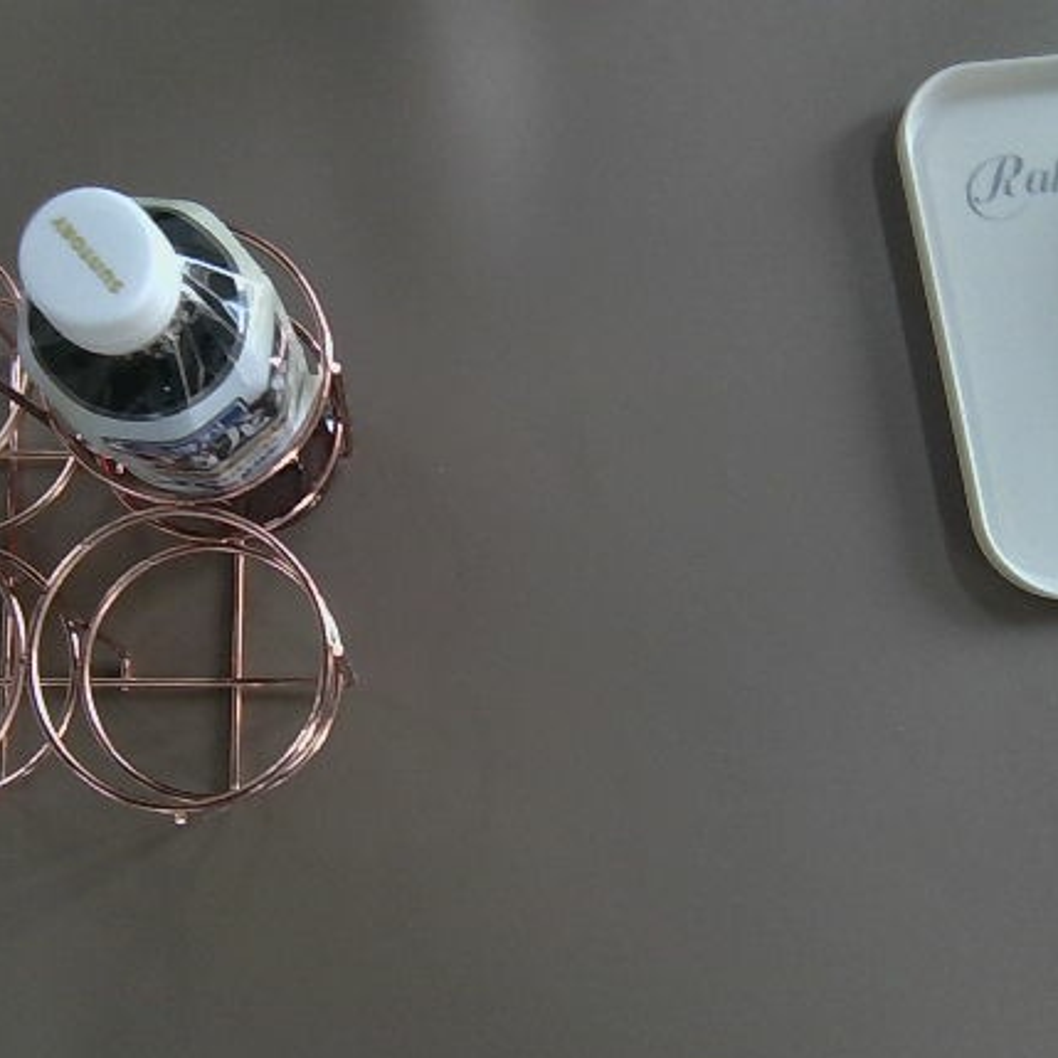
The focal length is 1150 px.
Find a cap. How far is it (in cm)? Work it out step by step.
Pixel: (97, 265)
Edge pixels: (40, 209), (162, 331)
Size in pixels = sqrt((162 - 40)**2 + (331 - 209)**2) = 173 px
True size ~ 3.4 cm
Distance from the camera = focal length * true size / size in pixels = 1150 * 3.4 / 173 = 22.6 cm
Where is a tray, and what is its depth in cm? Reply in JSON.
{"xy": [1049, 171], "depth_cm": 47.0}
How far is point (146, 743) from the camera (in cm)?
43.2
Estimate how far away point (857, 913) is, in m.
0.428
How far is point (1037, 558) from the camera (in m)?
0.445
